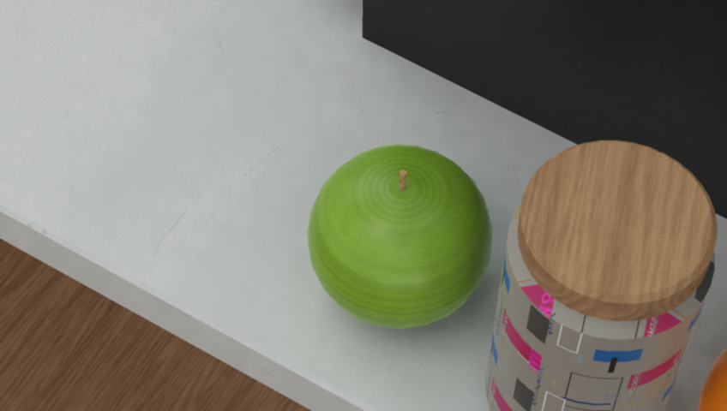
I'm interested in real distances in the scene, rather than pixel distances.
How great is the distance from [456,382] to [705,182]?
136mm

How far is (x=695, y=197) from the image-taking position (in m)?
0.508

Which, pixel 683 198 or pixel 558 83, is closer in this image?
pixel 683 198

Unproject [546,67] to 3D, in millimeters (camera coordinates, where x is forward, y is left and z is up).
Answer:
(650, -77, 58)

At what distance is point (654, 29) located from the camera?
0.596m

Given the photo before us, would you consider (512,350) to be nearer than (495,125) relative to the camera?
Yes

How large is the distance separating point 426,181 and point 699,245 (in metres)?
0.123

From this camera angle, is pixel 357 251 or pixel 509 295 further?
pixel 357 251

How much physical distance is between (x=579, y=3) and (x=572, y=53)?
0.030 m

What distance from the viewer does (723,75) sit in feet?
1.945

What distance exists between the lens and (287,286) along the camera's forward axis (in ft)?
2.084

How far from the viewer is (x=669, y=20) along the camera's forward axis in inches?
23.12

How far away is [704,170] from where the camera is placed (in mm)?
641

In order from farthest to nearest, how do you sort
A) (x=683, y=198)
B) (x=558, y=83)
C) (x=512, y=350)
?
(x=558, y=83) → (x=512, y=350) → (x=683, y=198)

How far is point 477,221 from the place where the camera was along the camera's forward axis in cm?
58.9

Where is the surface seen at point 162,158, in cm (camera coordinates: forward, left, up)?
(67.1, 8.7, 2.0)

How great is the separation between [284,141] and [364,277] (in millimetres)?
116

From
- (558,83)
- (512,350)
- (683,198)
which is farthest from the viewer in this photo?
(558,83)

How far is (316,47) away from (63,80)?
0.377 feet

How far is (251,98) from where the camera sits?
69.0cm

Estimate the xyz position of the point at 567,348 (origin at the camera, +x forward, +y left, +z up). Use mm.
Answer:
(513, -68, -47)

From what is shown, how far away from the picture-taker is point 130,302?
2.146 feet

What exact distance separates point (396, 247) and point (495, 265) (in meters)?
0.080
